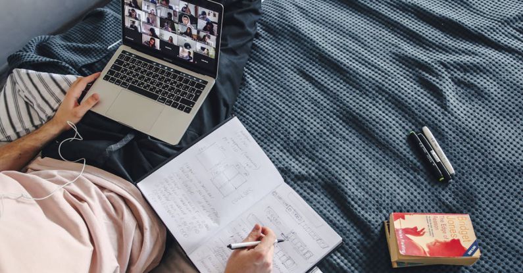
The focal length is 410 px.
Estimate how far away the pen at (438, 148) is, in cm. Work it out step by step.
Edge pixels: (423, 126), (454, 175)
Real span parallel to the image plane ≈ 14.5 cm
Apparent span = √((454 - 423)² + (175 - 126)²) = 58 px
Depth = focal length × real span / apparent span = 410 × 14.5 / 58 = 102.5 cm
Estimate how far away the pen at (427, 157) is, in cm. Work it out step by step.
Edge pixels: (412, 131), (444, 179)
Real span parallel to the image plane ≈ 14.4 cm
Apparent span = √((444 - 412)² + (179 - 131)²) = 58 px
Depth = focal length × real span / apparent span = 410 × 14.4 / 58 = 101.8 cm
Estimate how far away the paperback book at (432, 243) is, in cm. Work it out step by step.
Edge pixels: (386, 240), (476, 238)
Real span parallel to the image plane ≈ 19.5 cm
Apparent span = √((476 - 386)² + (240 - 238)²) = 90 px
Depth = focal length × real span / apparent span = 410 × 19.5 / 90 = 88.8 cm
